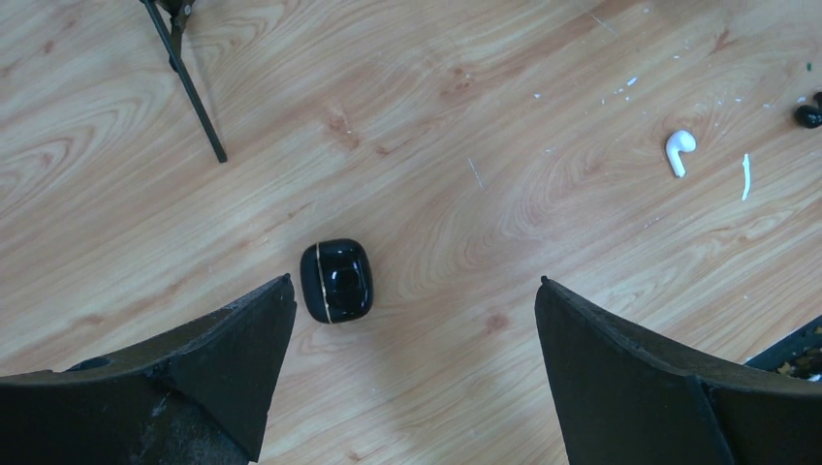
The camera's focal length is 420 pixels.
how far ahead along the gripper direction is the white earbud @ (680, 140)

15.3 centimetres or so.

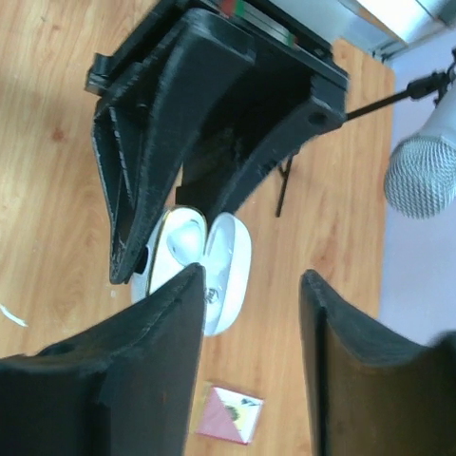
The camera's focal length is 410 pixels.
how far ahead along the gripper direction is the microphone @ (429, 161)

9.9 centimetres or so.

